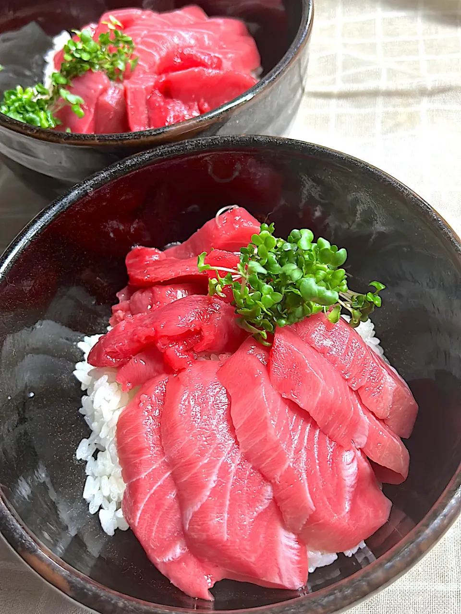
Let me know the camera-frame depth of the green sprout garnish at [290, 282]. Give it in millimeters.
roughly 281 mm
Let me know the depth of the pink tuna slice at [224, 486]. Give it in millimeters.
roughly 272 mm
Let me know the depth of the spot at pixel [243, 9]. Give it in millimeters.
roughly 409 mm
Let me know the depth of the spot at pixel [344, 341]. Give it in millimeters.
roughly 293 mm
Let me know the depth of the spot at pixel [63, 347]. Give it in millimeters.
roughly 327 mm
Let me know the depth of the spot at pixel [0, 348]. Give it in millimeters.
roughly 292 mm
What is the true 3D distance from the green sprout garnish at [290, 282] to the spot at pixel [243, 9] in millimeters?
roughly 182 mm
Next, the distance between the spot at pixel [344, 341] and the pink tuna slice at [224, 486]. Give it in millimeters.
roughly 62 mm
